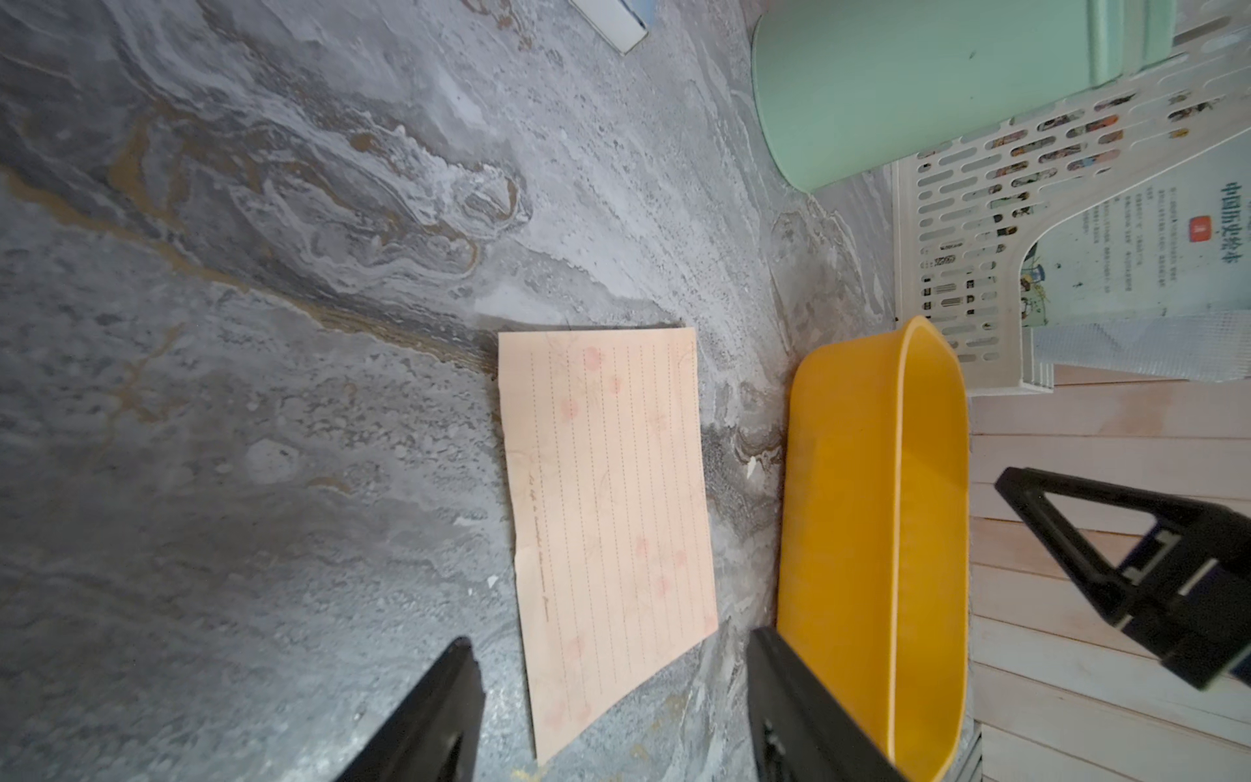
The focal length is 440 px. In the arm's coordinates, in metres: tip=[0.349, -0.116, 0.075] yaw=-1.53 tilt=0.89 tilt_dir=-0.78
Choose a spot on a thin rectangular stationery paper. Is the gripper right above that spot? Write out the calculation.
Thin rectangular stationery paper: pixel (597, 392)
Going straight down, the gripper lands at: (493, 585)
Error right in the picture ≈ 0.040 m
Error up in the picture ≈ 0.059 m
Picture right, in the arm's axes = (cos(yaw), sin(yaw)) = (cos(-1.53), sin(-1.53)) = (0.041, -0.999)
Picture up, in the arm's axes = (-sin(yaw), cos(yaw)) = (0.999, 0.041)
Move = error right · picture right + error up · picture up = 0.040 · (0.041, -0.999) + 0.059 · (0.999, 0.041) = (0.061, -0.038) m
Target = tip + move = (0.349, -0.116) + (0.061, -0.038) = (0.410, -0.154) m
Distance to move = √(0.061² + (-0.038)²) = 0.072 m
Lined up (within 0.02 m)? 0.072 ≥ 0.02, so no
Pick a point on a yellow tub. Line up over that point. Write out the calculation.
Yellow tub: pixel (875, 506)
Going straight down, the gripper lands at: (493, 585)
Error right in the picture ≈ 0.177 m
Error up in the picture ≈ 0.011 m
Picture right, in the arm's axes = (cos(yaw), sin(yaw)) = (cos(-1.53), sin(-1.53)) = (0.041, -0.999)
Picture up, in the arm's axes = (-sin(yaw), cos(yaw)) = (0.999, 0.041)
Move = error right · picture right + error up · picture up = 0.177 · (0.041, -0.999) + 0.011 · (0.999, 0.041) = (0.018, -0.176) m
Target = tip + move = (0.349, -0.116) + (0.018, -0.176) = (0.367, -0.292) m
Distance to move = √(0.018² + (-0.176)²) = 0.177 m
Already lined up (within 0.02 m)? 0.177 ≥ 0.02, so no
